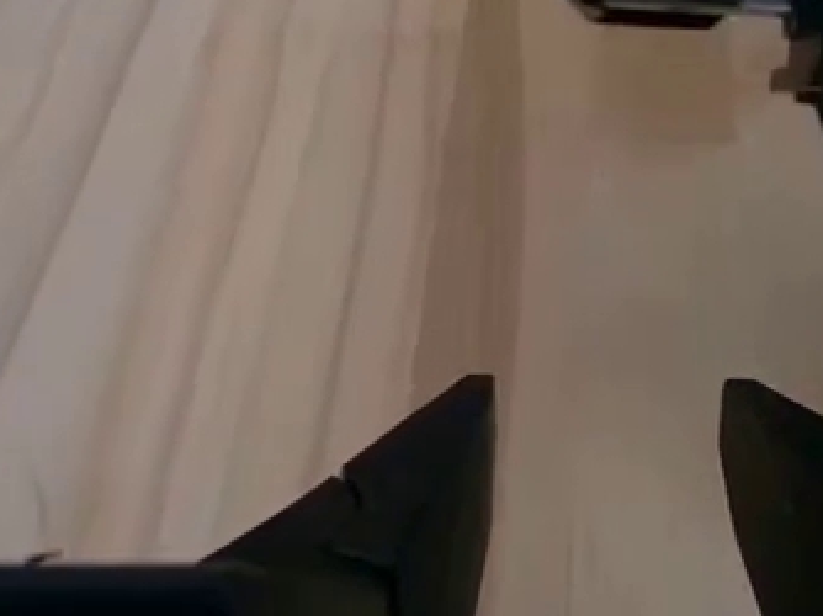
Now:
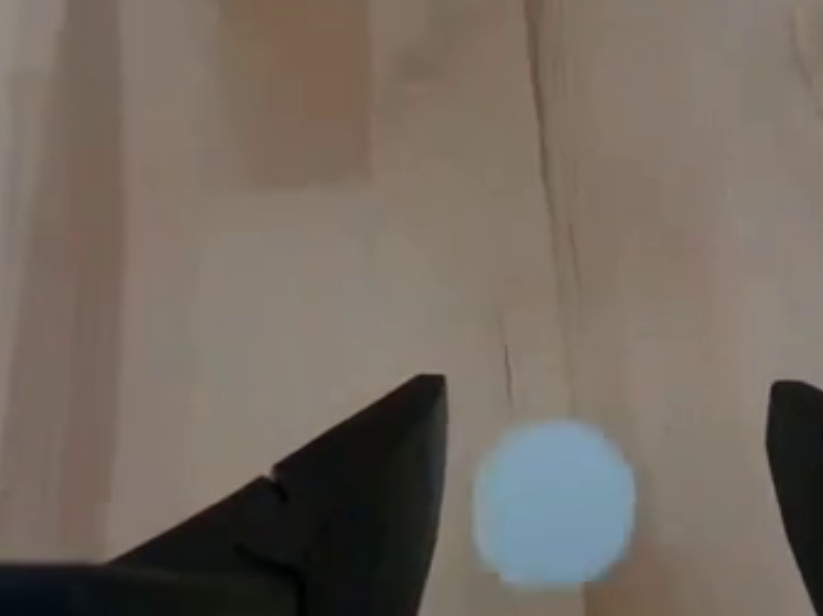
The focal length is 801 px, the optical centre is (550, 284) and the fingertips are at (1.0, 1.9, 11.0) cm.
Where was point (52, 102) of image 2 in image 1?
[466, 48]
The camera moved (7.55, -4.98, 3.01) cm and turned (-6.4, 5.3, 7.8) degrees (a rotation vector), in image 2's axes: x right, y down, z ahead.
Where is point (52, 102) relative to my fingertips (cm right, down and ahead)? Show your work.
Same point in image 1: (466, 48)
Lens distortion: small
Without the rotation = (466, 48) rotated by (6.4, -5.3, -7.8) degrees = (346, -38)
Parallax in x = 346 - 52 = 294 px
Pixels from centre = 346 - 550 = -204 px
Depth = (focal length * move right - pixels from centre * move ahead) / parallax = (801 * 7.55 - (-204) * 3.01) / 294 = (6047.55 - (-614.04)) / 294 = 6661.59 / 294 = 22.7 cm
Right of the camera ~ -14.3 cm
Down from the camera ~ -5.2 cm
Offset = (right, down, depth) - fingertips = (-14.3, -5.2, 22.7) - (1.0, 1.9, 11.0) = (-15.3, -7.1, 11.7) cm
Would the fingertips close on that exact spot? no
